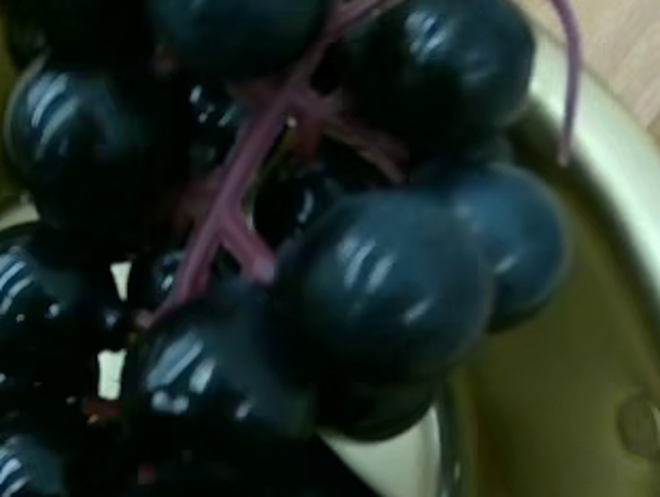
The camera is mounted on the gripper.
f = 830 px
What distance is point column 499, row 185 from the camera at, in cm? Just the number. 9.3
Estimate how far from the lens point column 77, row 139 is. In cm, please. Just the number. 8.7
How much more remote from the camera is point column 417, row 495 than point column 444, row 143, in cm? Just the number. 6.9
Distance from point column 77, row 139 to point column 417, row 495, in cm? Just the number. 10.7
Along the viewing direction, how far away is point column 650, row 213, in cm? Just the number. 11.3
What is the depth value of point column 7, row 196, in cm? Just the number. 16.0
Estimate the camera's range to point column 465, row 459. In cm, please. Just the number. 16.1
